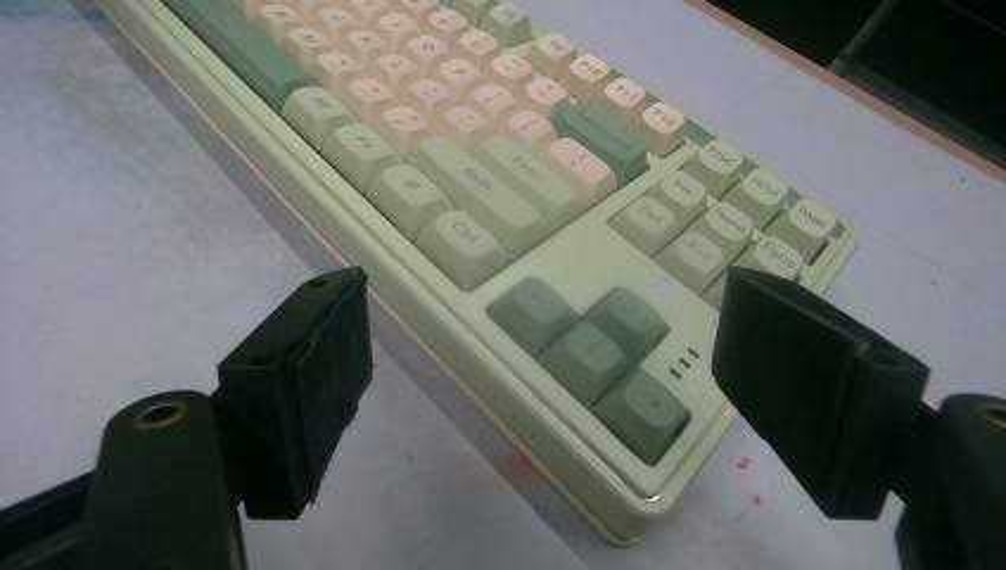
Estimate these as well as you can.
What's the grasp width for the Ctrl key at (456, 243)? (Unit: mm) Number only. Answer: 22
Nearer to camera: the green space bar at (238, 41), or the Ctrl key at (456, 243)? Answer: Ctrl key
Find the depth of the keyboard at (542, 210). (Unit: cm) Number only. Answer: 16.3
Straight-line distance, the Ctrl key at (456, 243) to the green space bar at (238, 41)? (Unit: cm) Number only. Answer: 11.7
